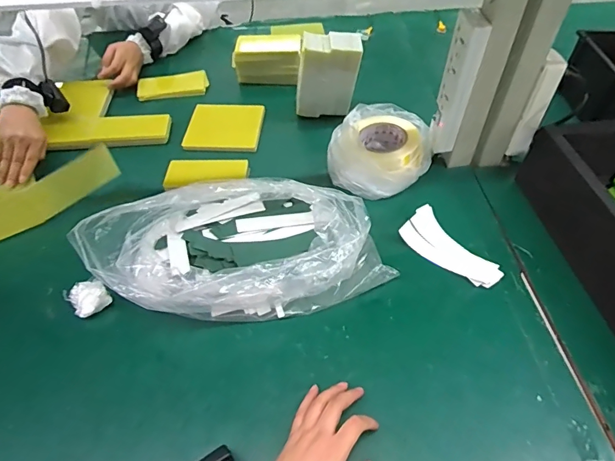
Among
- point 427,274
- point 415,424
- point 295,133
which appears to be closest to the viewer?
point 415,424

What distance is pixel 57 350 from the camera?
561 millimetres

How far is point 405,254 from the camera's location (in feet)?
2.055

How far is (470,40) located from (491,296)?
35.2cm

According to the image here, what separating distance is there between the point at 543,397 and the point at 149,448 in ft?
1.524

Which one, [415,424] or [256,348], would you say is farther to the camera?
[256,348]

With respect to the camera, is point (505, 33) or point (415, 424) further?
point (505, 33)

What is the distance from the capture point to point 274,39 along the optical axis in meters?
1.011

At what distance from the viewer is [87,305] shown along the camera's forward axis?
56.5cm

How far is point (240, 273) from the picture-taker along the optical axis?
0.531m

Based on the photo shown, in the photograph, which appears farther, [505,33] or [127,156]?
[127,156]

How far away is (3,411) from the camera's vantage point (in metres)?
0.505

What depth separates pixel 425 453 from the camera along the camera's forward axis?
47.0 cm

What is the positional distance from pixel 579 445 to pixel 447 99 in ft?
1.630

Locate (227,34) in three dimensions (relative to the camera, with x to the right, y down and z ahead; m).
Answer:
(-0.220, -0.534, 1.151)

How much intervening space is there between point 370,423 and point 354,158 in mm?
405

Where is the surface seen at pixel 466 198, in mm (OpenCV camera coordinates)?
(267, -54, 709)

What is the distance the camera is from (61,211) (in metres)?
0.699

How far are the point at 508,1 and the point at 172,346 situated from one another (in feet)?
2.057

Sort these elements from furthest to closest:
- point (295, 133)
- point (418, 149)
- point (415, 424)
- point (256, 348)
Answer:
point (295, 133), point (418, 149), point (256, 348), point (415, 424)

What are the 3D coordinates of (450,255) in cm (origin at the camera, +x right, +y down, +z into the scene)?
(21.1, 3.7, 62.2)

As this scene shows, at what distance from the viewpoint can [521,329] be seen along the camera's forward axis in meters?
0.556

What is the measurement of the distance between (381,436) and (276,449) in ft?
0.395
